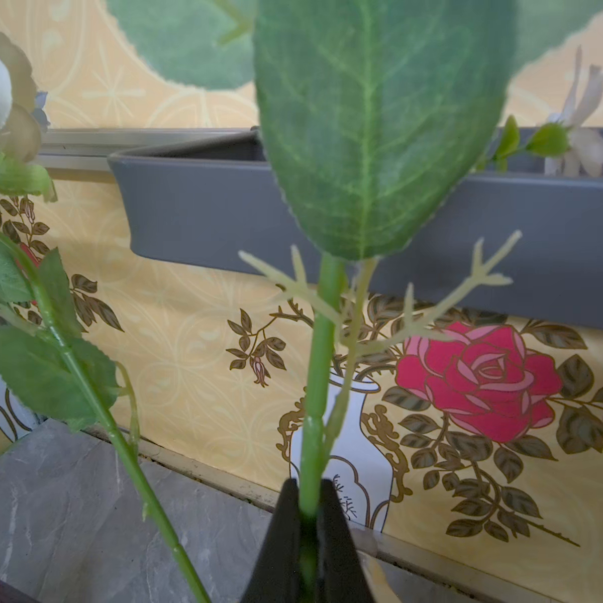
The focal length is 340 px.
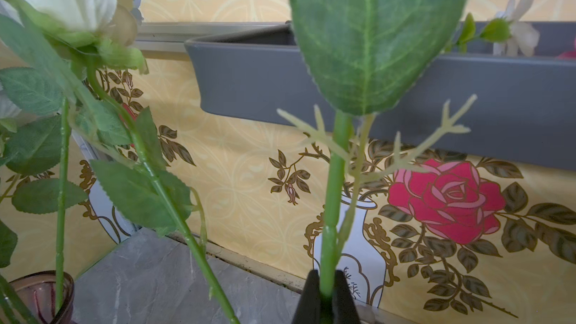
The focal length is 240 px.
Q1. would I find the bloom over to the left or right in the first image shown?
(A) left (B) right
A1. (B) right

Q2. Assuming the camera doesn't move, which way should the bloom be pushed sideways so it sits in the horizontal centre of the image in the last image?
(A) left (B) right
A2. (A) left

